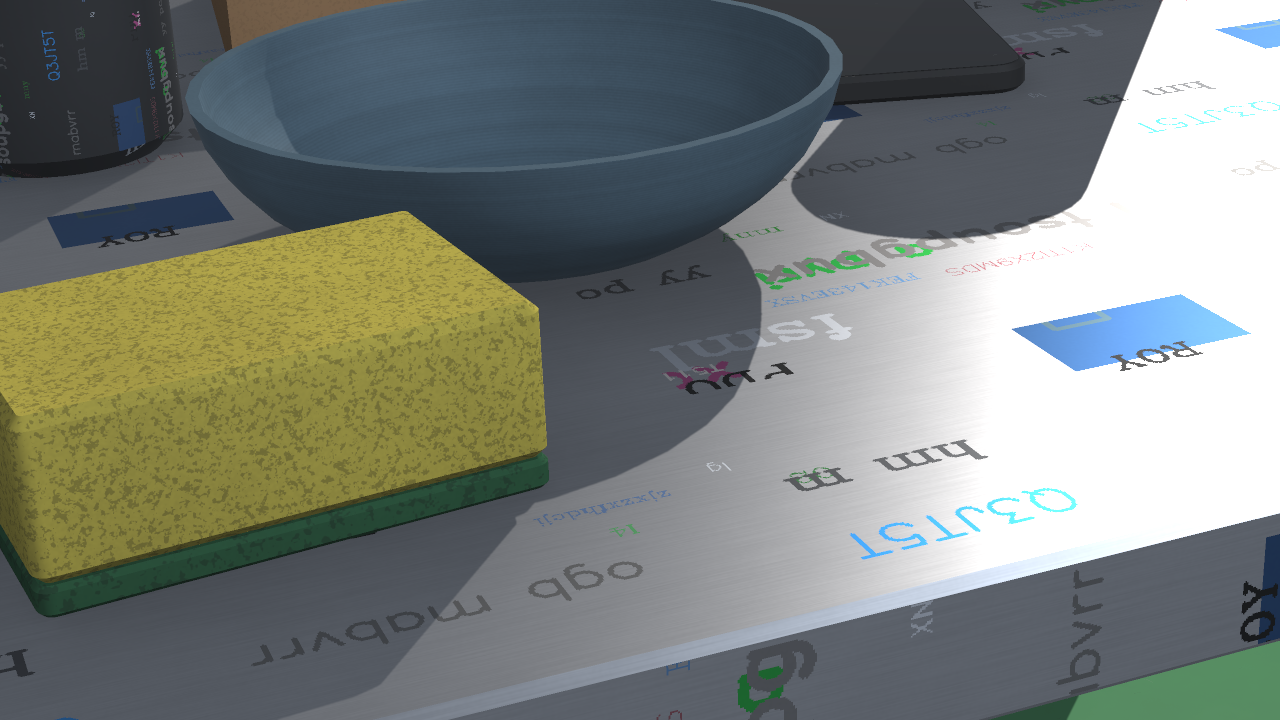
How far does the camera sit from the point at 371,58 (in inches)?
22.82

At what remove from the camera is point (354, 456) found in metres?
0.391

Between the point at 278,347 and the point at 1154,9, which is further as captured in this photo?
the point at 1154,9

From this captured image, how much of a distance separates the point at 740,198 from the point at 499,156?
0.352 feet

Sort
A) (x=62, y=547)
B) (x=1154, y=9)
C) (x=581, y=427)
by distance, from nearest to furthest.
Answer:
(x=62, y=547), (x=581, y=427), (x=1154, y=9)

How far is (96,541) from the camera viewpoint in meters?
0.373

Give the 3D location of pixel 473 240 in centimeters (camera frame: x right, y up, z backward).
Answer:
(-3.5, 2.5, -46.8)

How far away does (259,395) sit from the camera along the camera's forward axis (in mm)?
378

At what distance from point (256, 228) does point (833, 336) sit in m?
0.158

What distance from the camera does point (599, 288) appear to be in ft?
1.653

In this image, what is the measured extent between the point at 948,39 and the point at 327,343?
31.6 centimetres

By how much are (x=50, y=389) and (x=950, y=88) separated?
323mm

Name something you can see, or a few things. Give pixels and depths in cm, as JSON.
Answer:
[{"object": "sponge", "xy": [257, 406], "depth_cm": 37.9}]

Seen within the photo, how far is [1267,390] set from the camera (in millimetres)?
439

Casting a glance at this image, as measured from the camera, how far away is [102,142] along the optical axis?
0.589 m

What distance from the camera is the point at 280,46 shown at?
56.1 centimetres

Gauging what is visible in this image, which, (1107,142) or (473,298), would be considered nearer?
(473,298)

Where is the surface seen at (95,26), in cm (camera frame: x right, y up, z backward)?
(-14.0, 8.6, -57.8)
